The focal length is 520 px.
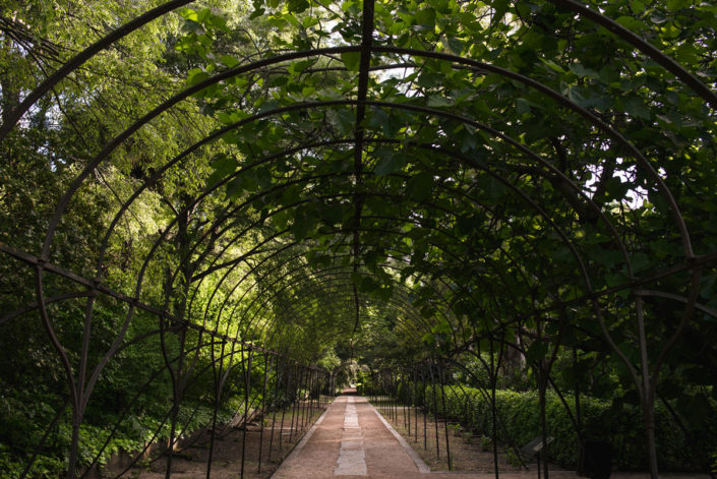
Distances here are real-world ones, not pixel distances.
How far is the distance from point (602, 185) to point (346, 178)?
1.83m

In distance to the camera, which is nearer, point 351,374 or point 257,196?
point 257,196

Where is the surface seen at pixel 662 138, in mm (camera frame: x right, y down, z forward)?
(1682, -557, 2889)

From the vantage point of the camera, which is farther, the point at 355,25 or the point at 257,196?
the point at 257,196

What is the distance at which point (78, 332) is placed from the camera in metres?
7.40

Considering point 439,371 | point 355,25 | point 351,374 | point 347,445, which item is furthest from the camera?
point 351,374

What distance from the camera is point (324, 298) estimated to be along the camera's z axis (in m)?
13.5

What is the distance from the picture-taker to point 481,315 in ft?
17.1

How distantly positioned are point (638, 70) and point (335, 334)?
1738 cm

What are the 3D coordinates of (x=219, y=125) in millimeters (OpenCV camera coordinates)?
(-2168, -1772, 8125)

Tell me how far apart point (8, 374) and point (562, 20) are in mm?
6396

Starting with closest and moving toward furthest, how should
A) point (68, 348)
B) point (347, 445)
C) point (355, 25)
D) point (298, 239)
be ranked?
point (355, 25)
point (298, 239)
point (68, 348)
point (347, 445)

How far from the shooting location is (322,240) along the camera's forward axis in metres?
5.10

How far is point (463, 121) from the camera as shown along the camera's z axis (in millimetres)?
2461

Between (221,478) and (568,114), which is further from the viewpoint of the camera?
(221,478)

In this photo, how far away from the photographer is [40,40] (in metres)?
5.82

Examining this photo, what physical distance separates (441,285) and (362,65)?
569 inches

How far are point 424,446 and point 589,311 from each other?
28.9ft

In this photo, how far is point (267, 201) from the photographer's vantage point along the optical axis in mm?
4051

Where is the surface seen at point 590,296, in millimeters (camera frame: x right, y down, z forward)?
(1251, 307, 2818)

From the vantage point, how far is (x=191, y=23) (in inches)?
111

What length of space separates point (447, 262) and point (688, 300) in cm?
340

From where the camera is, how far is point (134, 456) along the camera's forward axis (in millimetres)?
7906
